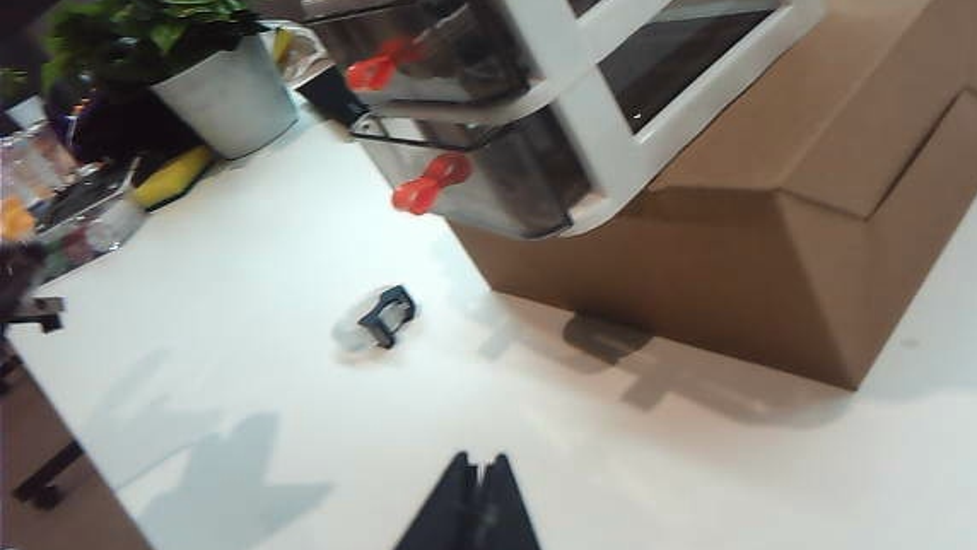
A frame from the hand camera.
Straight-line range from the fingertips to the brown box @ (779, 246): 18.3 centimeters.
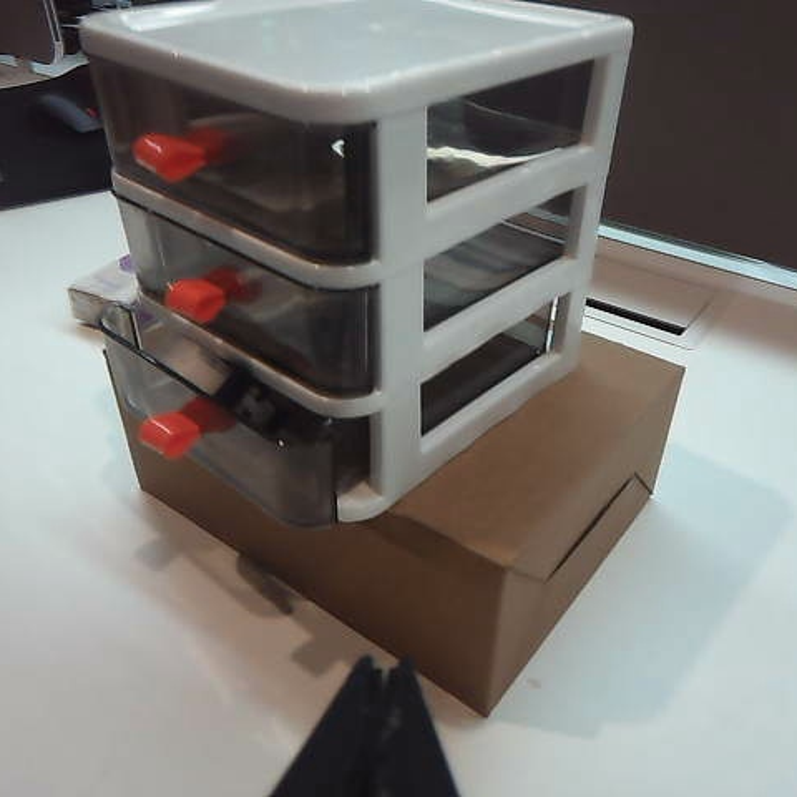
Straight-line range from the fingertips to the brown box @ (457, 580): 19.2 centimeters.
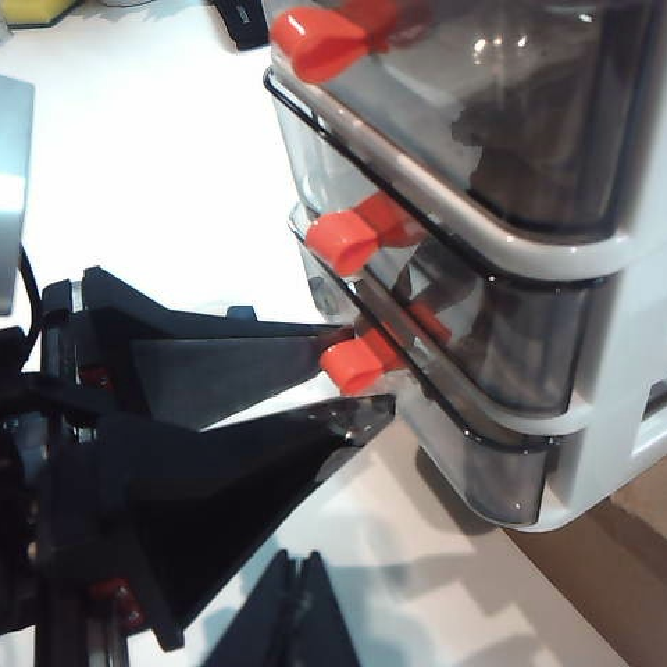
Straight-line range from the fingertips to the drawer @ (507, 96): 8.3 centimeters.
